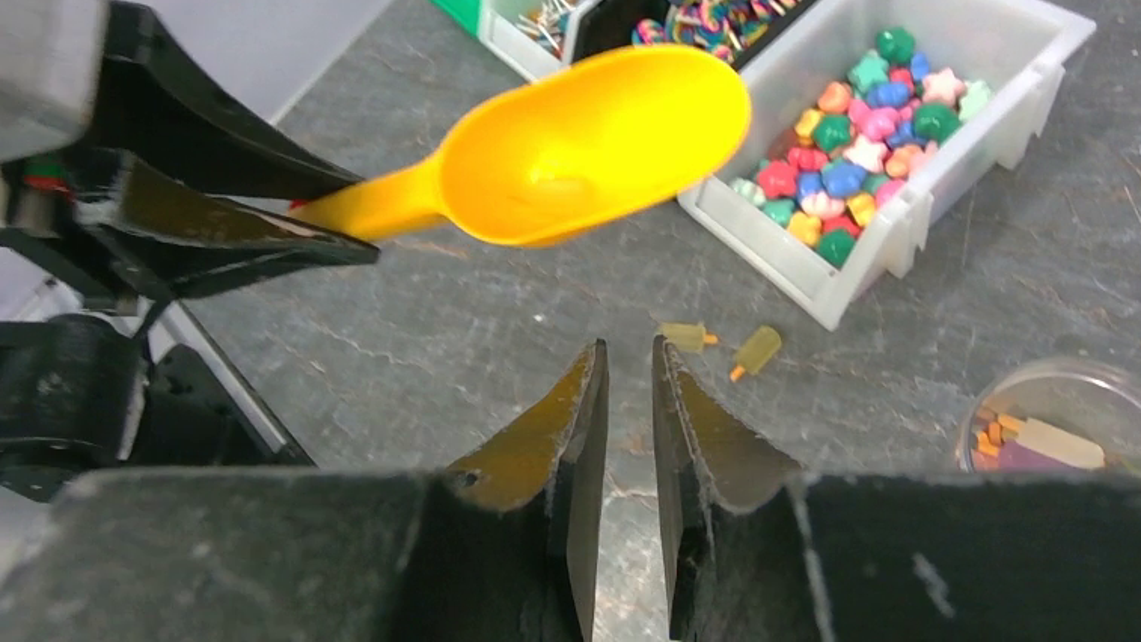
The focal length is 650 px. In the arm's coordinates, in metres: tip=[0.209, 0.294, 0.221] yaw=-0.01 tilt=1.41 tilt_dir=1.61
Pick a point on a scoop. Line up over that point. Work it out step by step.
Scoop: pixel (584, 145)
Where the gripper would land: (762, 513)
Offset right in the image ≈ -0.036 m
Offset up in the image ≈ 0.114 m
Image right, in the arm's axes = (cos(yaw), sin(yaw)) = (cos(-0.01), sin(-0.01)) = (1.000, -0.010)
Image up, in the arm's axes = (-sin(yaw), cos(yaw)) = (0.010, 1.000)
Move = offset right * image right + offset up * image up = -0.036 * (1.000, -0.010) + 0.114 * (0.010, 1.000) = (-0.035, 0.114) m
New position = tip + move = (0.209, 0.294) + (-0.035, 0.114) = (0.174, 0.408) m
Distance to move = sqrt((-0.035)^2 + 0.114^2) = 0.119 m
Lined up before the move (within 0.02 m)? 0.119 >= 0.02, so no
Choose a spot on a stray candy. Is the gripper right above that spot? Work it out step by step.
Stray candy: pixel (760, 347)
Where the gripper would land: (762, 513)
Offset right in the image ≈ 0.007 m
Offset up in the image ≈ 0.086 m
Image right, in the arm's axes = (cos(yaw), sin(yaw)) = (cos(-0.01), sin(-0.01)) = (1.000, -0.010)
Image up, in the arm's axes = (-sin(yaw), cos(yaw)) = (0.010, 1.000)
Move = offset right * image right + offset up * image up = 0.007 * (1.000, -0.010) + 0.086 * (0.010, 1.000) = (0.008, 0.086) m
New position = tip + move = (0.209, 0.294) + (0.008, 0.086) = (0.217, 0.380) m
Distance to move = sqrt(0.008^2 + 0.086^2) = 0.086 m
Lined up (within 0.02 m)? 0.086 >= 0.02, so no
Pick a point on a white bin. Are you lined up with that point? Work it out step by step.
White bin: pixel (992, 32)
Where the gripper would land: (762, 513)
Offset right in the image ≈ 0.151 m
Offset up in the image ≈ 0.222 m
Image right, in the arm's axes = (cos(yaw), sin(yaw)) = (cos(-0.01), sin(-0.01)) = (1.000, -0.010)
Image up, in the arm's axes = (-sin(yaw), cos(yaw)) = (0.010, 1.000)
Move = offset right * image right + offset up * image up = 0.151 * (1.000, -0.010) + 0.222 * (0.010, 1.000) = (0.153, 0.220) m
New position = tip + move = (0.209, 0.294) + (0.153, 0.220) = (0.362, 0.514) m
Distance to move = sqrt(0.153^2 + 0.220^2) = 0.268 m
Lined up (within 0.02 m)? 0.268 >= 0.02, so no
